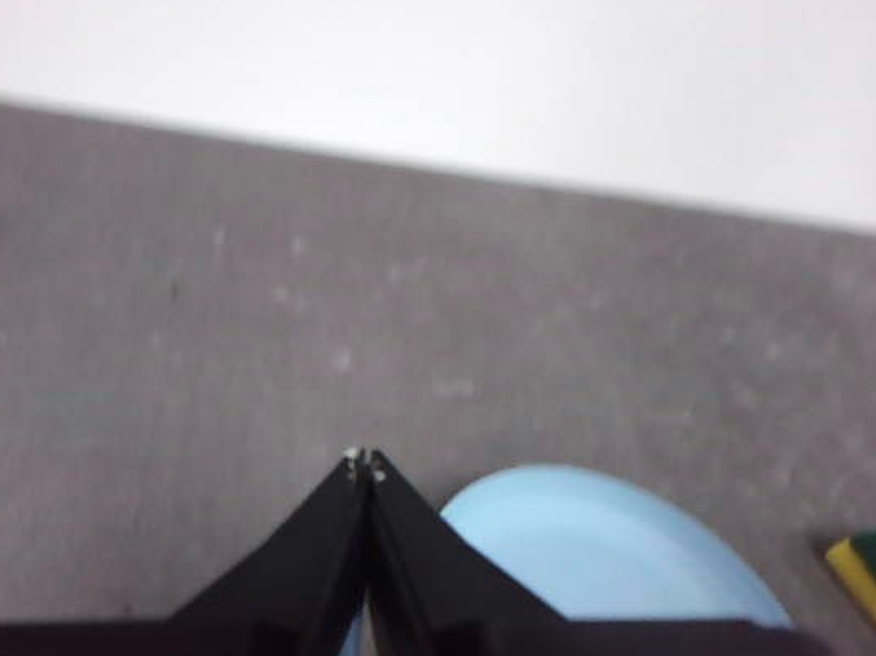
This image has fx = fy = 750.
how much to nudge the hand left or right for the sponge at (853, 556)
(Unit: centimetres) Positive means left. -29
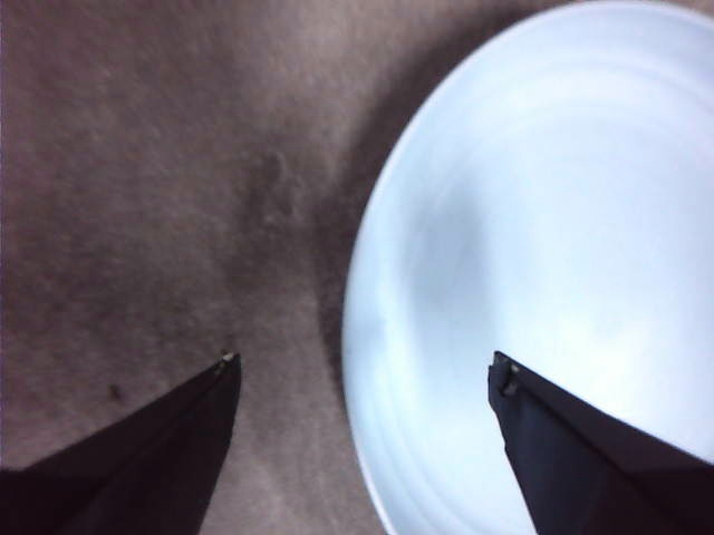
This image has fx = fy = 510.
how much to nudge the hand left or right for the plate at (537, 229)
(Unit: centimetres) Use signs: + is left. -6
